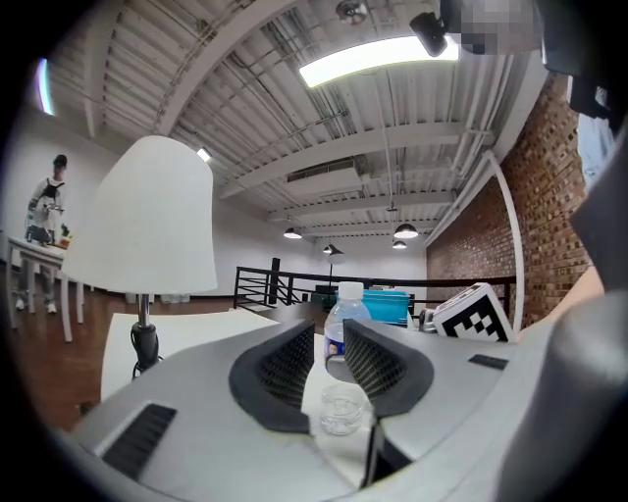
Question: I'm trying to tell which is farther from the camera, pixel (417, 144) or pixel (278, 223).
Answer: pixel (278, 223)

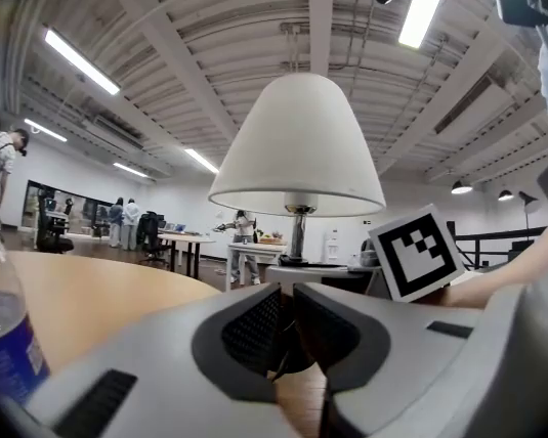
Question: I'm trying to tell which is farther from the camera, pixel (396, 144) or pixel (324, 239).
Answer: pixel (324, 239)

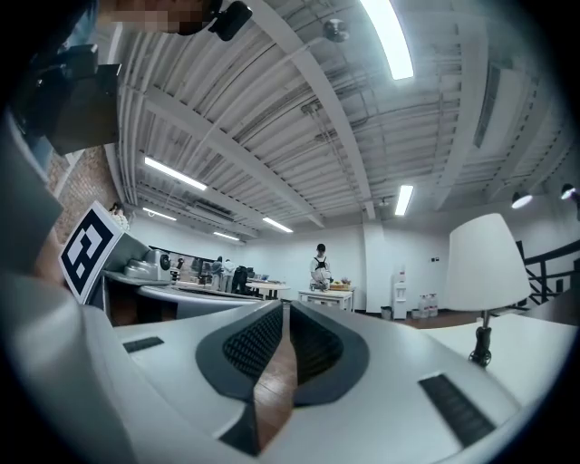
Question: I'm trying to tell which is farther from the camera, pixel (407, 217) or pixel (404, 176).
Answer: pixel (407, 217)

